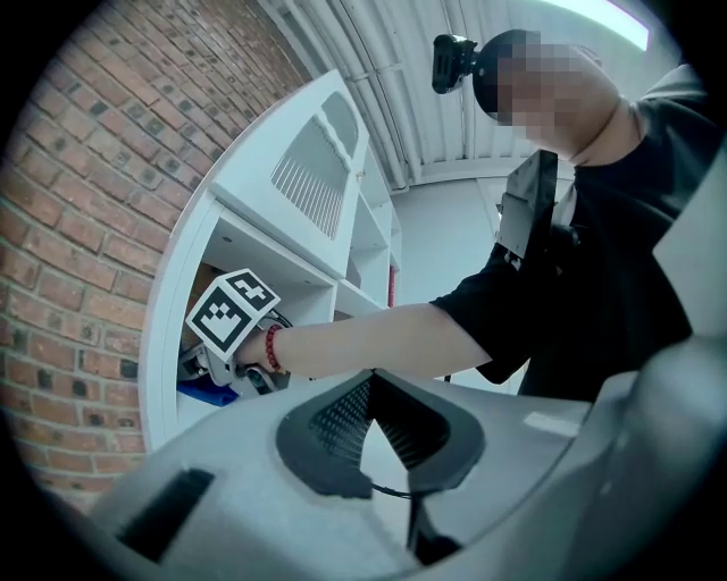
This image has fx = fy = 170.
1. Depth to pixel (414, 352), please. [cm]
17.7 cm.
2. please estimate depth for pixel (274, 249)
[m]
0.235 m.
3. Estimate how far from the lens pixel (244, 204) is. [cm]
17.2 cm.
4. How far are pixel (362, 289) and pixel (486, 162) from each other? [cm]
191.9 cm.
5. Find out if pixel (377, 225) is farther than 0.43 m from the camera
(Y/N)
Y.
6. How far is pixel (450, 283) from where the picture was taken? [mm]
1269 mm.
